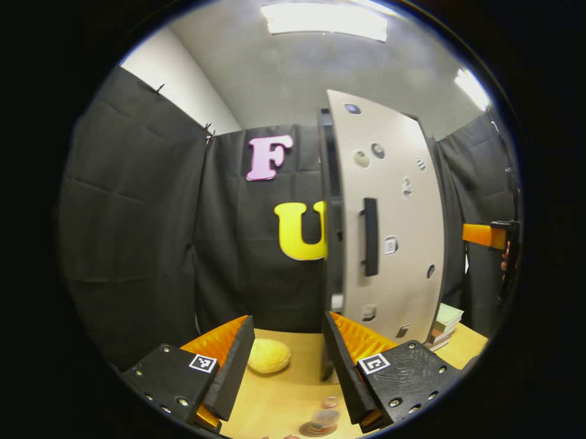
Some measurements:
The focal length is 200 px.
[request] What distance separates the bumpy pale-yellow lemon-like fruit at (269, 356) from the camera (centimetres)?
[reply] Depth: 49.6 centimeters.
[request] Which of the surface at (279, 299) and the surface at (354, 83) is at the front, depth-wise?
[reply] That would be the surface at (279, 299).
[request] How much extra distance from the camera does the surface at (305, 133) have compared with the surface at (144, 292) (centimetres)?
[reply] About 43.6 centimeters further away.
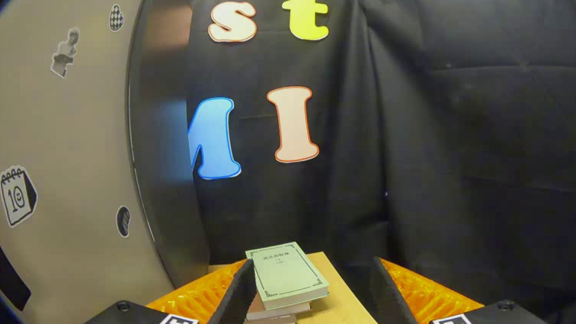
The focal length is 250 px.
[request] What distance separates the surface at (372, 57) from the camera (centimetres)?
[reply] Depth: 87.5 centimeters.
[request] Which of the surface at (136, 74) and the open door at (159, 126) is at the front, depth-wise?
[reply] That would be the surface at (136, 74).
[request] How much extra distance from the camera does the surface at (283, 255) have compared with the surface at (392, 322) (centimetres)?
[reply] About 53.4 centimeters further away.
